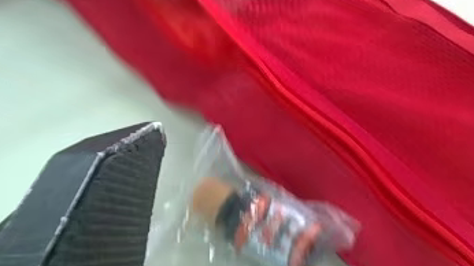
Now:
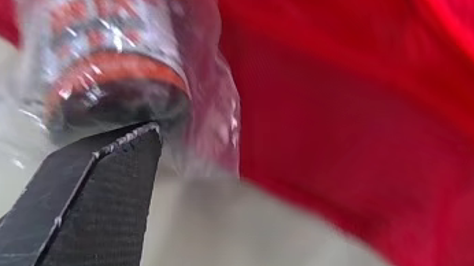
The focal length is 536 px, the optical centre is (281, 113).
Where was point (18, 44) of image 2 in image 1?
hidden
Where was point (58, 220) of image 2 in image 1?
on the gripper
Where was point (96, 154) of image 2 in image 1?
on the gripper
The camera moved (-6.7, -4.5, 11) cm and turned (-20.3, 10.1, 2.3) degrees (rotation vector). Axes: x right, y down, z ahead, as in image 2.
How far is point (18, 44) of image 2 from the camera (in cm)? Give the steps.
Match in image 1: hidden, so can't triangulate
Depth by eye ≈ 12.9 cm
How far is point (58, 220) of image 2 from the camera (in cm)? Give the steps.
Match in image 1: it moves with the camera, so can't triangulate
Depth by eye ≈ 6.2 cm
